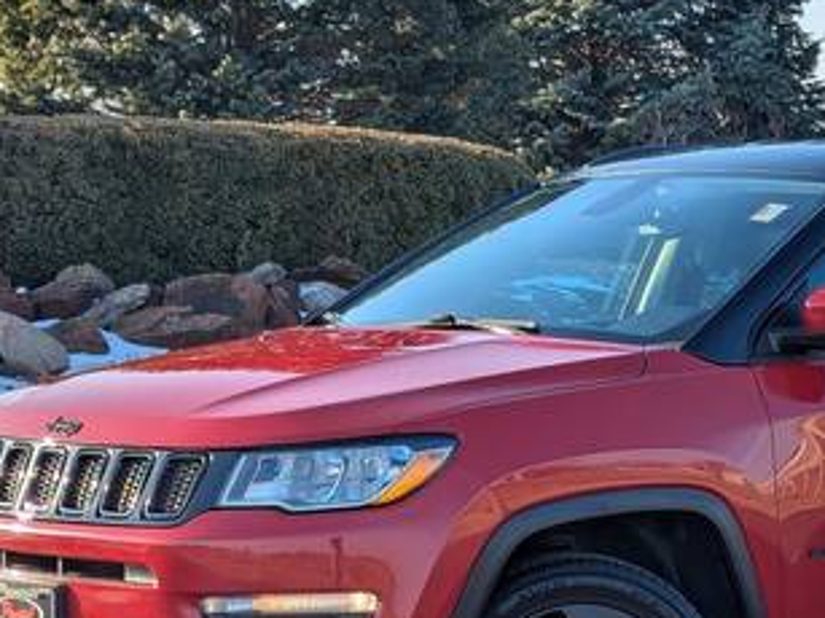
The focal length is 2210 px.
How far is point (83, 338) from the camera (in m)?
14.61
